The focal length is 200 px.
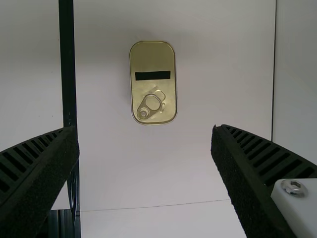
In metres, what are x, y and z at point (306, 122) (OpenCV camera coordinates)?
(0.202, 0.005, 0.262)

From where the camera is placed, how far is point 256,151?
0.09m

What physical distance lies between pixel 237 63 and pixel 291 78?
0.08 m

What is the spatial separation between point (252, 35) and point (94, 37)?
0.24 metres

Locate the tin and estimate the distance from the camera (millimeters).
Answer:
(154, 81), 237 millimeters

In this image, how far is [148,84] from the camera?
0.24m

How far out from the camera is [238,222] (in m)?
0.32

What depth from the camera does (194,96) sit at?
0.962 ft

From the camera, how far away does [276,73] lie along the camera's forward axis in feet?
1.01

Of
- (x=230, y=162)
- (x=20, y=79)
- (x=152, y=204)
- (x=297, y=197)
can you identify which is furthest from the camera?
(x=152, y=204)

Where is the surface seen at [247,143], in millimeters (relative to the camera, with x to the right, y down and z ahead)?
(43, 12, 94)

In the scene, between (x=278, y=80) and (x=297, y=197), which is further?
(x=278, y=80)

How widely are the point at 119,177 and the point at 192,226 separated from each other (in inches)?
5.59

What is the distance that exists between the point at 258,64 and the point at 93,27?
25.4cm

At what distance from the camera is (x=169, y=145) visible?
0.29 meters

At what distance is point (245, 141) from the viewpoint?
9.4 cm

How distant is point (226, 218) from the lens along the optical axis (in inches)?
12.39

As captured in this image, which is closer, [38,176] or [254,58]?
[38,176]
